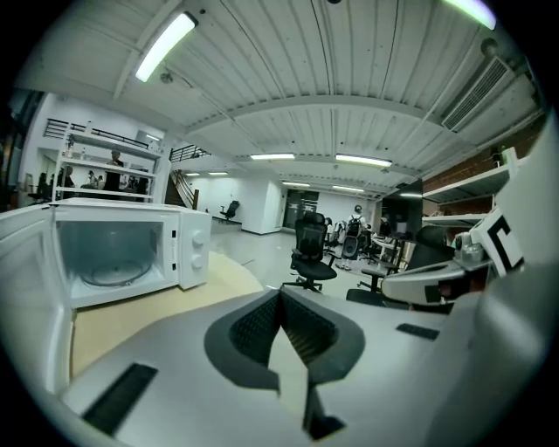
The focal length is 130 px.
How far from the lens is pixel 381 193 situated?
4.19 m

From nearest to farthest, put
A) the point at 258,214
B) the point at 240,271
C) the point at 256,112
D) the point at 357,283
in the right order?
the point at 240,271
the point at 256,112
the point at 357,283
the point at 258,214

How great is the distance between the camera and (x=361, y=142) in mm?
2342

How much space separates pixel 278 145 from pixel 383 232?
11.133 feet

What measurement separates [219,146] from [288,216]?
3529 mm

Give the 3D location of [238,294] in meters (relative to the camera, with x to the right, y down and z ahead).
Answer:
(-0.142, 0.245, 0.409)

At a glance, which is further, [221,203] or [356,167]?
[221,203]

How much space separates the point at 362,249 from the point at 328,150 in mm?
3175

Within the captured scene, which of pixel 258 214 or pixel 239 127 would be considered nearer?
pixel 239 127

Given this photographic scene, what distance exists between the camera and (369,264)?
346.1cm

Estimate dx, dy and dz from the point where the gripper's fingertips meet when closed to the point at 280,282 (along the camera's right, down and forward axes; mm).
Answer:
(14, 884, 1867)

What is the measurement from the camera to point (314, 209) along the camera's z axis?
16.217 feet

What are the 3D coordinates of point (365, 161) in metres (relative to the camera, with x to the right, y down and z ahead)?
(1.825, -1.304, 2.361)

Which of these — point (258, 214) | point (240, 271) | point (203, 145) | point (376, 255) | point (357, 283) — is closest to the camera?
point (240, 271)

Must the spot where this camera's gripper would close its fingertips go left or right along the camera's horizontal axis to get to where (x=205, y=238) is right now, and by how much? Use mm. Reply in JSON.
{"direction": "left", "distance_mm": 246}

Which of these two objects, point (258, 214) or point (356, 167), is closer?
point (356, 167)

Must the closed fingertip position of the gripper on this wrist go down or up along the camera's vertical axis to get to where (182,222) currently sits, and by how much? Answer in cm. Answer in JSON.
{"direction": "up", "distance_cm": 5.6}

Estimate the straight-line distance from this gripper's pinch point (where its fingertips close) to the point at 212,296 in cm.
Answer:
38.9

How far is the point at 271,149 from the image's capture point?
356.8 cm

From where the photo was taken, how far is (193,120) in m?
2.22

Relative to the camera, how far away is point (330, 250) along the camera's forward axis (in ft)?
13.29

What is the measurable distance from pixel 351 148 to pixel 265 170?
3.19 metres

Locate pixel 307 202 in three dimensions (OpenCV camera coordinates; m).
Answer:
(1.101, -0.820, 5.001)

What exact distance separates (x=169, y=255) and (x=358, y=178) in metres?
5.23

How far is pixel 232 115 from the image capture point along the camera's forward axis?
2032mm

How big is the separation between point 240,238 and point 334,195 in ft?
12.17

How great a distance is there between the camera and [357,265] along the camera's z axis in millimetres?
3263
